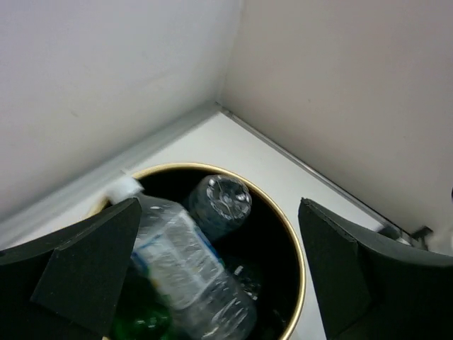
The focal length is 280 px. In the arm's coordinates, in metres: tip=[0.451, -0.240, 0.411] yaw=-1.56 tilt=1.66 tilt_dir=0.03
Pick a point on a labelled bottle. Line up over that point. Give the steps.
Labelled bottle: pixel (180, 273)
Where the gripper would land: (184, 304)
Offset right in the image ≈ -0.008 m
Offset up in the image ≈ 0.020 m
Image right, in the arm's axes = (cos(yaw), sin(yaw)) = (cos(-1.56), sin(-1.56)) = (0.011, -1.000)
Image up, in the arm's axes = (-sin(yaw), cos(yaw)) = (1.000, 0.011)
Move = offset right × image right + offset up × image up = -0.008 × (0.011, -1.000) + 0.020 × (1.000, 0.011) = (0.020, 0.008) m
Target = tip + move = (0.451, -0.240) + (0.020, 0.008) = (0.471, -0.232) m
Distance to move = √(0.020² + 0.008²) = 0.022 m
Lined up to begin with (within 0.02 m)? 0.022 ≥ 0.02, so no
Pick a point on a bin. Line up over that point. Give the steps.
Bin: pixel (296, 248)
Where the gripper would land: (184, 304)
Offset right in the image ≈ 0.114 m
Offset up in the image ≈ 0.063 m
Image right, in the arm's axes = (cos(yaw), sin(yaw)) = (cos(-1.56), sin(-1.56)) = (0.011, -1.000)
Image up, in the arm's axes = (-sin(yaw), cos(yaw)) = (1.000, 0.011)
Move = offset right × image right + offset up × image up = 0.114 × (0.011, -1.000) + 0.063 × (1.000, 0.011) = (0.064, -0.113) m
Target = tip + move = (0.451, -0.240) + (0.064, -0.113) = (0.515, -0.353) m
Distance to move = √(0.064² + (-0.113)²) = 0.130 m
Lined up to begin with (within 0.02 m)? 0.130 ≥ 0.02, so no
